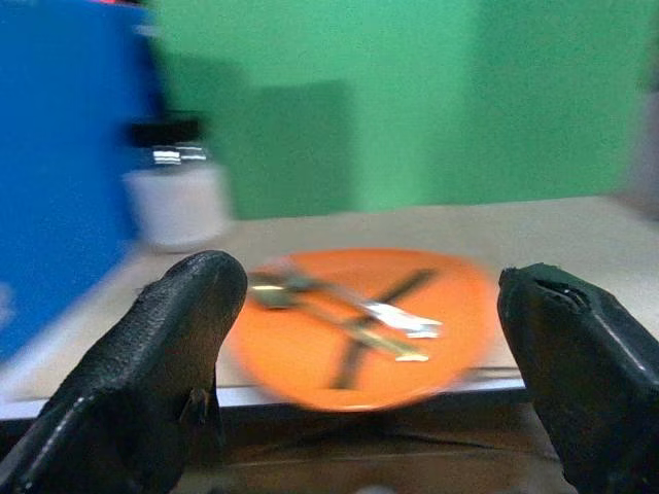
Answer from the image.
Straight-line distance, the surface at column 81, row 377 to the surface at column 461, row 246: forty-seven centimetres.
Straight-line distance, the surface at column 151, row 227 to the surface at column 556, row 334: fifty-two centimetres.
Straight-line distance, the surface at column 520, row 350 to the surface at column 521, row 305: one centimetre.
